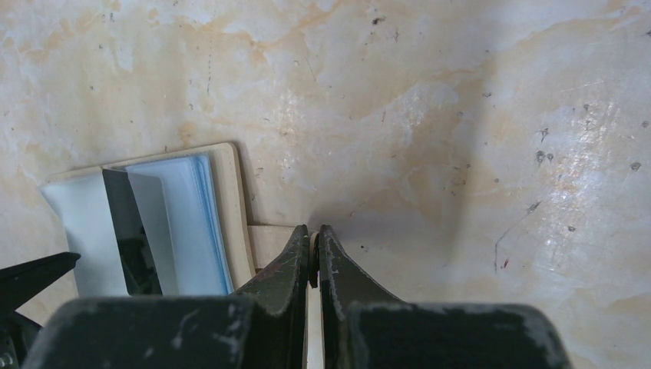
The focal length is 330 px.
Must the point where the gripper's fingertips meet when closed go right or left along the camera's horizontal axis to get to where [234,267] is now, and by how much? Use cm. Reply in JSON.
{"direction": "left", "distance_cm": 4.3}

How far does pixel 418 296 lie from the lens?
0.462ft

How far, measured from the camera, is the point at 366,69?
12.6cm

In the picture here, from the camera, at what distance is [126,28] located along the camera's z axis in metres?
0.17

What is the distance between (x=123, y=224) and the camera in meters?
0.19

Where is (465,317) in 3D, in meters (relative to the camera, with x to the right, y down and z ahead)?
(0.014, 0.013, 0.032)

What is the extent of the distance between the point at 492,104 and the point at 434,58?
2.5cm

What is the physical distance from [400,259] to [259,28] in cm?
11.4

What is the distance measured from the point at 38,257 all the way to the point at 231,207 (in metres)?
0.24

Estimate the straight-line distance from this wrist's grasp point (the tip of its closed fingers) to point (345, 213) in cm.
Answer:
1.6

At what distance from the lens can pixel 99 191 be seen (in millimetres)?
198

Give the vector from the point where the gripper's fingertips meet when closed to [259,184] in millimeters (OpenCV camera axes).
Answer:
(-28, -21, 12)

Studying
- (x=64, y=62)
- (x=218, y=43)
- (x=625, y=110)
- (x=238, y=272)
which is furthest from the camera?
(x=64, y=62)

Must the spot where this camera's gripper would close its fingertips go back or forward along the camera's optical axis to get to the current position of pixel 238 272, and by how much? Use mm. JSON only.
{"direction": "forward", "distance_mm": 22}

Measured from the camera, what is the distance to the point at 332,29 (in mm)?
128

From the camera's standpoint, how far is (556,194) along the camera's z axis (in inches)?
4.33

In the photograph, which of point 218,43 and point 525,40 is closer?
point 525,40

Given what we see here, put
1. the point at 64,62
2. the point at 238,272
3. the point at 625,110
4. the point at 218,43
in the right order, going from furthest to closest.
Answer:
1. the point at 64,62
2. the point at 238,272
3. the point at 218,43
4. the point at 625,110

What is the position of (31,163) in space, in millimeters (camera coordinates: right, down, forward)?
(-220, -17, 245)

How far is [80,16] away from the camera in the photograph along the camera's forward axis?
7.23 inches

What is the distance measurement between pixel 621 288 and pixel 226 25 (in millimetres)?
181

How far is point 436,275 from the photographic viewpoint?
13.5cm

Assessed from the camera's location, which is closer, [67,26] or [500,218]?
[500,218]

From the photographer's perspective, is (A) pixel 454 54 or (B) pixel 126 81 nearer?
(A) pixel 454 54

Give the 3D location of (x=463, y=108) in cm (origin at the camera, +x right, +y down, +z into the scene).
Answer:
(4.8, -2.7, 11.5)

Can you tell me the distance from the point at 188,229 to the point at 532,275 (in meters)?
0.16
